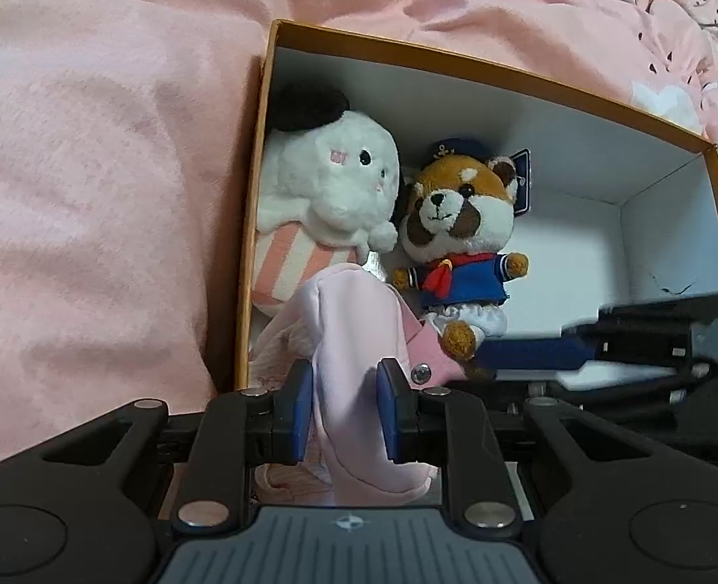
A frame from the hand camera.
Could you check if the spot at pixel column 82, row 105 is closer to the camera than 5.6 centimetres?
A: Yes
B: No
B
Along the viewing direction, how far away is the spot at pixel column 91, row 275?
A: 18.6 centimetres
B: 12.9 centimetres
B
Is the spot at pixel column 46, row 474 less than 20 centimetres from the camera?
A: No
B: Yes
B
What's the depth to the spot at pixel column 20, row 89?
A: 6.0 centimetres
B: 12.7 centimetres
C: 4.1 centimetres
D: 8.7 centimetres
B
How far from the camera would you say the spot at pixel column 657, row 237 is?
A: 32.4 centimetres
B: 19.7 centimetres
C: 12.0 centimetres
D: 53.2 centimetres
A
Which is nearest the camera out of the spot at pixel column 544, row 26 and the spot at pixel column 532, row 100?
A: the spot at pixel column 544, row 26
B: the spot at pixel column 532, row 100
B
